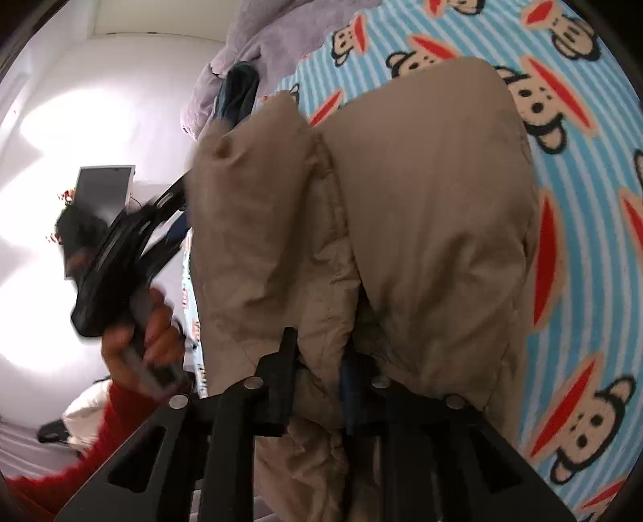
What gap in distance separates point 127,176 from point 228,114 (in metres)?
1.327

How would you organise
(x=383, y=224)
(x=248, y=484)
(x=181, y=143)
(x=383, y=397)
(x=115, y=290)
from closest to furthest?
(x=248, y=484)
(x=383, y=397)
(x=383, y=224)
(x=115, y=290)
(x=181, y=143)

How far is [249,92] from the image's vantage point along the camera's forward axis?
41.5cm

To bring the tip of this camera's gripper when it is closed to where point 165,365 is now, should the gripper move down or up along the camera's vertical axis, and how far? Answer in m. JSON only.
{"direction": "down", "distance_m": 0.043}

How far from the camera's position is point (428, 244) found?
7.9 cm

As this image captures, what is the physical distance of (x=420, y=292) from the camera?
0.082 metres

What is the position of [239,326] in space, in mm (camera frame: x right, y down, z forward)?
(-35, 24, 111)

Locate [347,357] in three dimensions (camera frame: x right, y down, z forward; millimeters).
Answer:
(13, 32, 92)

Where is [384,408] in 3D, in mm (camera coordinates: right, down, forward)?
(22, 41, 66)

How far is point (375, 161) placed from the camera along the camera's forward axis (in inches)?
3.66

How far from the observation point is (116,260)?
143mm

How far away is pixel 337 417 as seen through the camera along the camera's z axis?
9.6 centimetres

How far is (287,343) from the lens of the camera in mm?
100

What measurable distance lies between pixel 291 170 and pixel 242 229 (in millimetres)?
33

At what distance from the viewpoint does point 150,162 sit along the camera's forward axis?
136.0 cm

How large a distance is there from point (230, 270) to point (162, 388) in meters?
0.155

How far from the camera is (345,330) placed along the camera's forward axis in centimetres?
9.8

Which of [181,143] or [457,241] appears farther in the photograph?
[181,143]

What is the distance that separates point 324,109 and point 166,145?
5.949ft

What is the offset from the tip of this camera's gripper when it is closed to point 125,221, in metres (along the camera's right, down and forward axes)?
(-0.139, -0.076, 0.010)

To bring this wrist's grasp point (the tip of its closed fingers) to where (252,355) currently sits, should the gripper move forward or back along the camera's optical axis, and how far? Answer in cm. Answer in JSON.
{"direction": "back", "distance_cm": 2.1}

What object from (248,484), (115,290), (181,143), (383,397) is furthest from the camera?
(181,143)

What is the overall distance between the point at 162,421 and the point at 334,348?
2.71 inches

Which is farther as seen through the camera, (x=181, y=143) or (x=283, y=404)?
(x=181, y=143)

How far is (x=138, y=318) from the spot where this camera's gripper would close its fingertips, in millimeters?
159

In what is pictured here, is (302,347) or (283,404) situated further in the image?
(302,347)

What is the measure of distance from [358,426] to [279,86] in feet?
1.431
